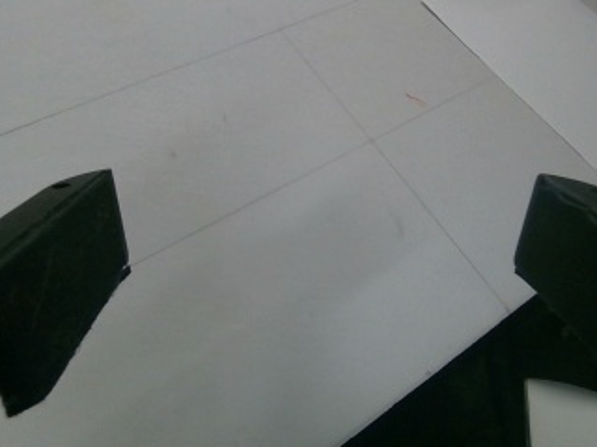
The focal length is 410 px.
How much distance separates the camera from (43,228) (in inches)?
2.43

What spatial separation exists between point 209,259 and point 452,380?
0.393ft

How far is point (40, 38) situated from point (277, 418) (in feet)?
0.76

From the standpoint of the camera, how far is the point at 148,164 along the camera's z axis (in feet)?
0.64

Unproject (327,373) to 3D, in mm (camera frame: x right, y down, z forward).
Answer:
(12, 62, 166)

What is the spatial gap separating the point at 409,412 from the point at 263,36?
0.21 meters

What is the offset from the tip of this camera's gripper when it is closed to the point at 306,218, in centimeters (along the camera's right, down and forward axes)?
(0.1, 0.2, 8.6)

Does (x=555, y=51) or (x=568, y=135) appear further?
(x=555, y=51)

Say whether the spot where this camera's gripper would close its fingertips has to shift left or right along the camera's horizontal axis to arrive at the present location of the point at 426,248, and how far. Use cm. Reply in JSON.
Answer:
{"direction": "right", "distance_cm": 5.8}

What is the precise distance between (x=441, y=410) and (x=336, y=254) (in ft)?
0.27

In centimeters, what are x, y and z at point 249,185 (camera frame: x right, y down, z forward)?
(-2.4, -1.9, 19.7)

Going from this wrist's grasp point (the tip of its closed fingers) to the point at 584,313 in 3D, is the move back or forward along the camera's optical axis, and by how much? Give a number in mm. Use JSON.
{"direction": "back", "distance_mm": 34}

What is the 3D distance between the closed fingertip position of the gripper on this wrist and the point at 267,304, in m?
0.08

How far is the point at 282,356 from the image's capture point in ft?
0.55

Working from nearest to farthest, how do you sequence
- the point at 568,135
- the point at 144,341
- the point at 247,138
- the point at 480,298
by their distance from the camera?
the point at 144,341 → the point at 480,298 → the point at 247,138 → the point at 568,135

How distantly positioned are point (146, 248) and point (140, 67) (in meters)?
0.11

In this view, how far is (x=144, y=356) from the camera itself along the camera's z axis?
0.16 meters

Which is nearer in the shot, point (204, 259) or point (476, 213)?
point (204, 259)

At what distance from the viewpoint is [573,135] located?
0.23 meters

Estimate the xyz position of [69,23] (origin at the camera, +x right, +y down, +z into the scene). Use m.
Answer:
(-0.129, -0.113, 0.225)

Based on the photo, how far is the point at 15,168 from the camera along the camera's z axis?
0.19 meters

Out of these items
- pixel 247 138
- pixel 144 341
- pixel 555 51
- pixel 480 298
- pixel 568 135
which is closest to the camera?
pixel 144 341

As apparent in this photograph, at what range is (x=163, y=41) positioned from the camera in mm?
228

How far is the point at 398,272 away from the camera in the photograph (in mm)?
188

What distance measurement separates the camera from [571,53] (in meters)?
0.26

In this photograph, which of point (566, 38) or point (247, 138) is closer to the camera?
point (247, 138)
